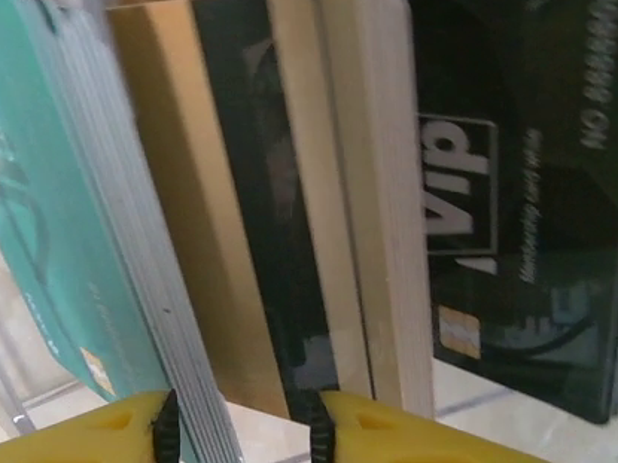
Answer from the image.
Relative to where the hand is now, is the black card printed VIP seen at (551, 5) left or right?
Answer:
right
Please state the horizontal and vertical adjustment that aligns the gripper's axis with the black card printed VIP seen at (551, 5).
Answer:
right 4.1 centimeters, up 6.2 centimeters
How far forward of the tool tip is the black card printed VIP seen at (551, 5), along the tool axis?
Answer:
1.3 centimeters
